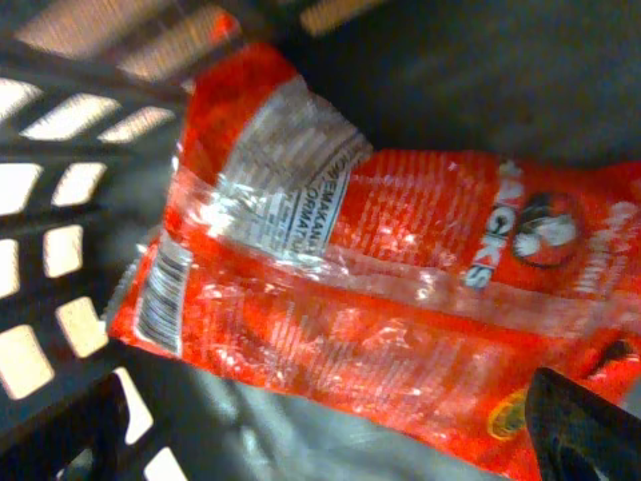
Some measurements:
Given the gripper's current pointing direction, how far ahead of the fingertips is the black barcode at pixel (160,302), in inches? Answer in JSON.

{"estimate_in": 1.3}

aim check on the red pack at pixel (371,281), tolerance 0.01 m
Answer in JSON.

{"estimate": false}

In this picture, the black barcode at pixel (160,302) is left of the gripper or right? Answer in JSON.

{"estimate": "left"}

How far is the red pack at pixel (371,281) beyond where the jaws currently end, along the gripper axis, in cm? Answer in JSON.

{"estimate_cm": 2.0}

